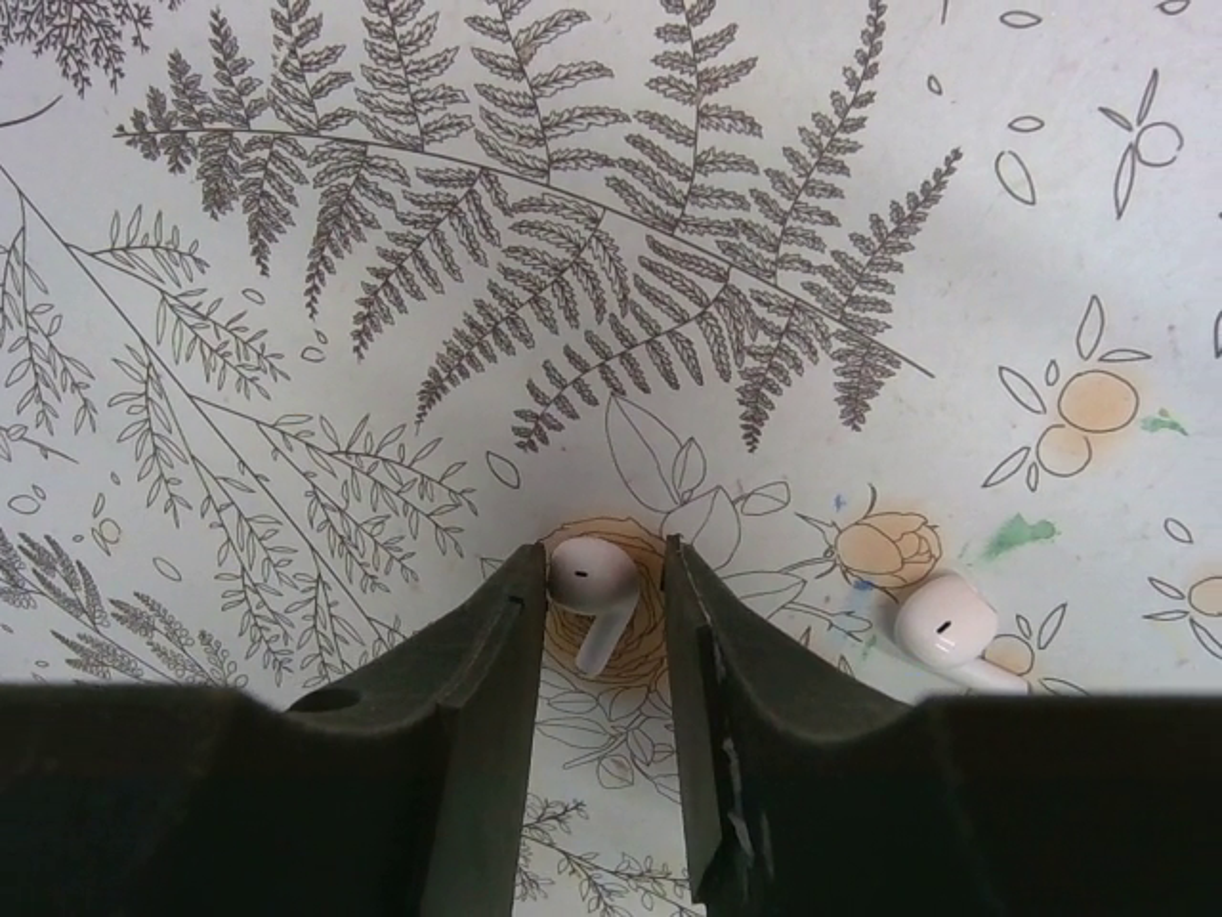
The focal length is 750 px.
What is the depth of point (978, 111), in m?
0.121
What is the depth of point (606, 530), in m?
0.153
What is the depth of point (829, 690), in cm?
7.8
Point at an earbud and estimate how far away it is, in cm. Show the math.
Pixel: (592, 577)
Edges: (572, 611), (638, 586)
Span in the image = √((638 − 572)² + (611 − 586)²) = 71 px
Real span ≈ 1.4 cm
Distance from the camera = focal length × real span ÷ span in the image = 750 × 1.4 ÷ 71 = 14.8 cm
